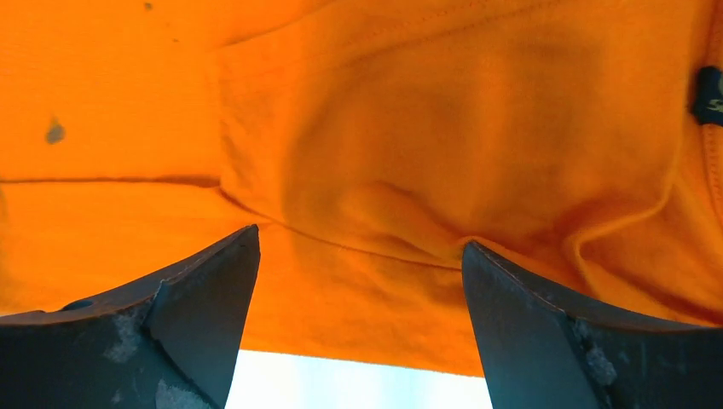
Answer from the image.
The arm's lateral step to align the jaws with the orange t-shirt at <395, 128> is 0.6 in right.
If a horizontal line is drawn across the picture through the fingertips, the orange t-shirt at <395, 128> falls above it.
